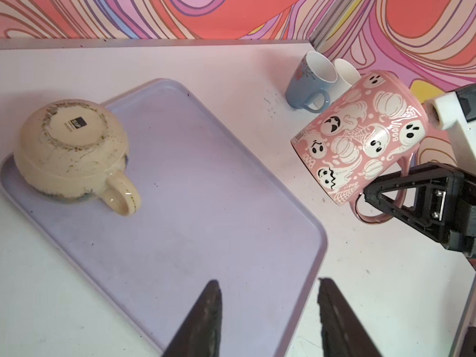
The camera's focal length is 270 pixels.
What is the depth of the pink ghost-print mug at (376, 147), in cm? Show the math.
True span ≈ 11.5 cm
Edges: (326, 191), (422, 108)
Span in pixels = √((422 − 326)² + (191 − 108)²) = 127 px
Depth = focal length × true span ÷ span in pixels = 270 × 11.5 ÷ 127 = 24.4 cm
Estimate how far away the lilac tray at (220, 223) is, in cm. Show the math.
True span ≈ 27.0 cm
Edges: (110, 300), (254, 156)
Span in pixels = √((254 − 110)² + (300 − 156)²) = 204 px
Depth = focal length × true span ÷ span in pixels = 270 × 27.0 ÷ 204 = 35.7 cm
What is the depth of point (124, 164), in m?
0.306
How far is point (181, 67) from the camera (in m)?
0.513
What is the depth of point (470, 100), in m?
0.261
